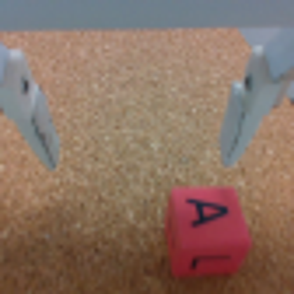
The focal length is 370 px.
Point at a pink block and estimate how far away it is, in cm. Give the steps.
Position in the image: (208, 232)
Opposite edges: (208, 190), (208, 271)
Apparent size = 271 - 190 = 81 px
True size ≈ 4.2 cm
Depth = focal length · true size / apparent size = 370 · 4.2 / 81 = 19.2 cm
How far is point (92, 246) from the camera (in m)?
0.208
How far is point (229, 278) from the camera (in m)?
0.204
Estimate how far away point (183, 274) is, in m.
0.201
